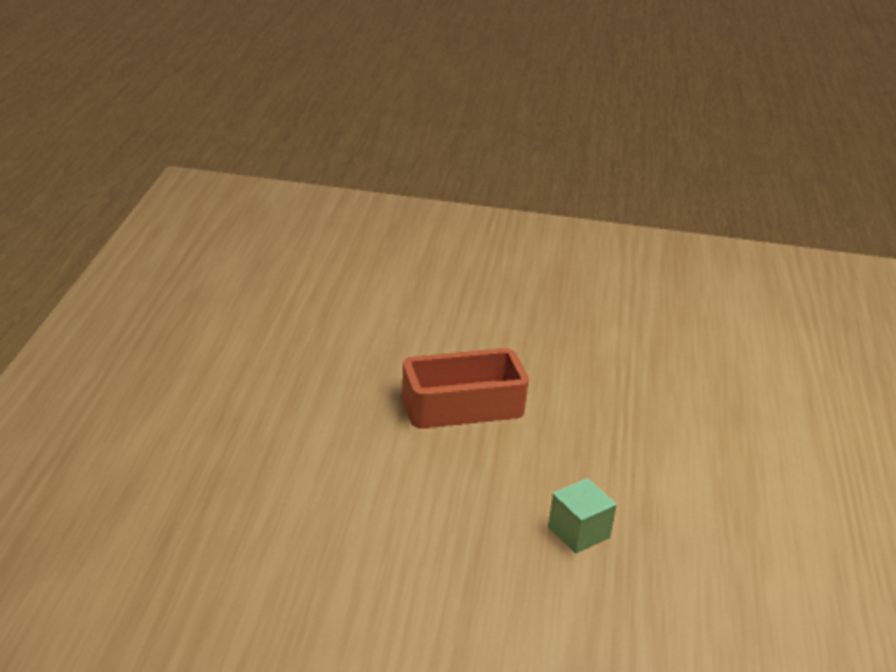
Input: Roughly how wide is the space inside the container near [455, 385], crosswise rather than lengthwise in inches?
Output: 1.3 inches.
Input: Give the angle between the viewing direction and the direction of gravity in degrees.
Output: 56 degrees.
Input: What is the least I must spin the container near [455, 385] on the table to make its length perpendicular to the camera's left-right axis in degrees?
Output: 73 degrees.
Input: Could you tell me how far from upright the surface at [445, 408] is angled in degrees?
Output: 0 degrees.
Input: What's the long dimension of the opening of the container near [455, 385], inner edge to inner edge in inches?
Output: 2.8 inches.
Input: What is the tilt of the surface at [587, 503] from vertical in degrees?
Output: 90 degrees.
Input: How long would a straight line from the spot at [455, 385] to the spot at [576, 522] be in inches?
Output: 6.7 inches.
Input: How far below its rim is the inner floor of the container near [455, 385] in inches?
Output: 1.0 inches.
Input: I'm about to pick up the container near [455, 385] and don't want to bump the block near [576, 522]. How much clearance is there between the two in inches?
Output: 3.9 inches.
